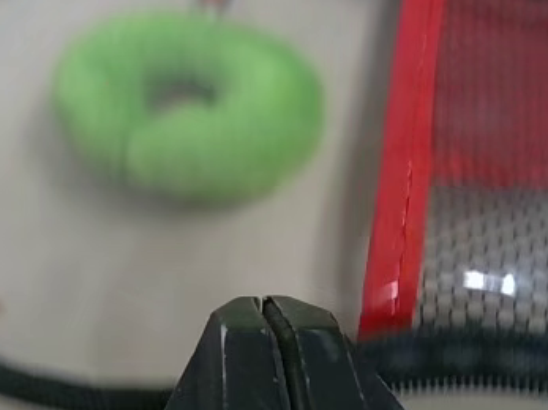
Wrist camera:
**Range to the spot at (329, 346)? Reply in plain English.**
Depth: 7.5 centimetres.

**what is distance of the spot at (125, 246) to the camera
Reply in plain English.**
The camera is 12.0 centimetres from the spot at (125, 246).

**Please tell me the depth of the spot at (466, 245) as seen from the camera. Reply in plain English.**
11.6 centimetres.

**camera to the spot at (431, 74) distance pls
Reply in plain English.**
Approximately 14.0 centimetres.

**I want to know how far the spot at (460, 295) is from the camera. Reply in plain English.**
10.8 centimetres, roughly.

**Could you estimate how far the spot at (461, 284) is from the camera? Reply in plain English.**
Around 10.9 centimetres.

